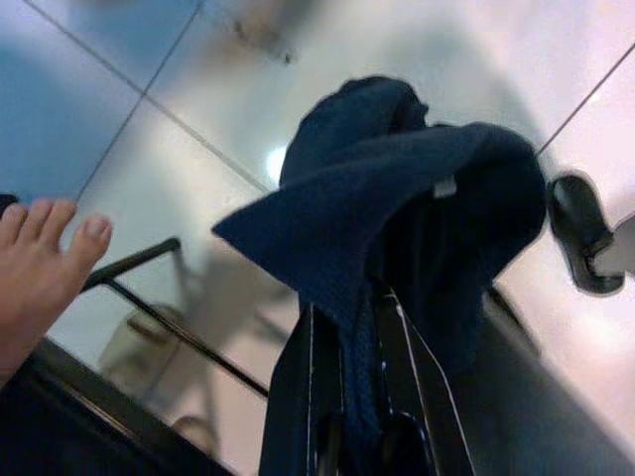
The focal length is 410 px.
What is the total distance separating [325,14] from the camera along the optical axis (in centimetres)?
67.0

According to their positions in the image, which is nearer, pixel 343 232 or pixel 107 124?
pixel 343 232

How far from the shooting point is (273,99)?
0.69 meters

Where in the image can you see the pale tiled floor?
[197,89]

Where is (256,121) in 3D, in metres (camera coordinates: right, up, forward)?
(-0.108, 0.199, 0.695)

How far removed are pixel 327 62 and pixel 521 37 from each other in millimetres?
302

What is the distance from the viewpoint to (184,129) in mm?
721

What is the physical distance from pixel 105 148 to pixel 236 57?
30.3 cm

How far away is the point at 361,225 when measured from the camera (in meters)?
0.08

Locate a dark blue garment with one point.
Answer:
[397,208]

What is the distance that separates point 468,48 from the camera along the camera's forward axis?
63.2cm

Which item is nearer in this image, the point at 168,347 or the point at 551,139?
the point at 551,139

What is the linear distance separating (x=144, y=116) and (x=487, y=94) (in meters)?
0.59

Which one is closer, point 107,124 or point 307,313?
point 307,313

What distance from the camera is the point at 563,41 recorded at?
606mm

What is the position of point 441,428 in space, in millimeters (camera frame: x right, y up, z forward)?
(19, -30, 64)

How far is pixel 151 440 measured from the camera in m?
0.36

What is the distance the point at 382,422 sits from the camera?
0.07m

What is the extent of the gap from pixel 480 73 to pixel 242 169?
41.9 centimetres
